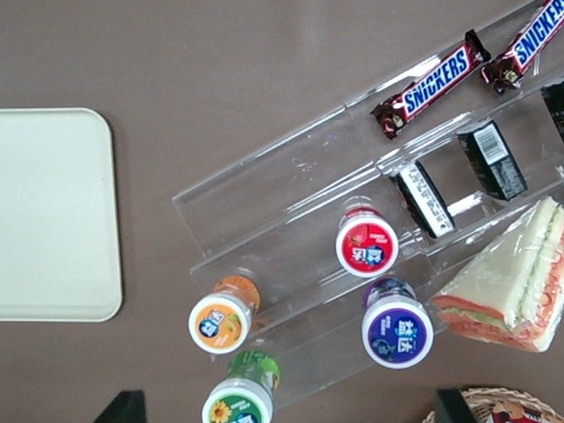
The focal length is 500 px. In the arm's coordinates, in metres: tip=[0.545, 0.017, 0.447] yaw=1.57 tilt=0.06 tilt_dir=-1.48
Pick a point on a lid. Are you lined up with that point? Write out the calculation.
Lid: pixel (238, 404)
Going straight down, the gripper lands at: (336, 240)
Offset right in the picture ≈ -0.078 m
Offset up in the picture ≈ -0.122 m
Picture right, in the arm's axes = (cos(yaw), sin(yaw)) = (cos(1.57), sin(1.57)) = (0.001, 1.000)
Picture up, in the arm's axes = (-sin(yaw), cos(yaw)) = (-1.000, 0.001)
Move = offset right × picture right + offset up × picture up = -0.078 × (0.001, 1.000) + (-0.122) × (-1.000, 0.001) = (0.122, -0.078) m
New position = tip + move = (0.545, 0.017) + (0.122, -0.078) = (0.667, -0.061) m
Length of the move = √(0.122² + (-0.078)²) = 0.145 m
Lined up (within 0.02 m)? 0.145 ≥ 0.02, so no
